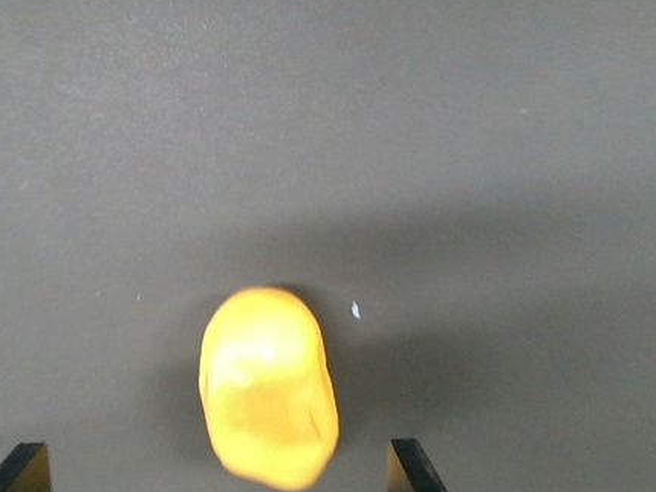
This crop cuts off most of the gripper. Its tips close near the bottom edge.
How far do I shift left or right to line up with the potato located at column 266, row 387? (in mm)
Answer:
14mm right or so.
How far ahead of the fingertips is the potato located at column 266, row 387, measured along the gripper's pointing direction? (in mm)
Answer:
Around 88mm to go.
